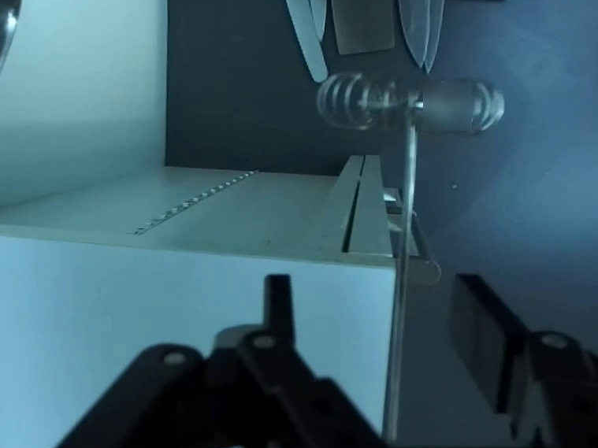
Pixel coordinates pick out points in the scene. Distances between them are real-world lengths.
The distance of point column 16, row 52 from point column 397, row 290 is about 0.413 m.
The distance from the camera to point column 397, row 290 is 0.237 m.
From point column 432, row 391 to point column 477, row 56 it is 0.487 m.
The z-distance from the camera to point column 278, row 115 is 0.840 m.
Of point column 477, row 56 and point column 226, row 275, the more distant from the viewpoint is point column 477, row 56.
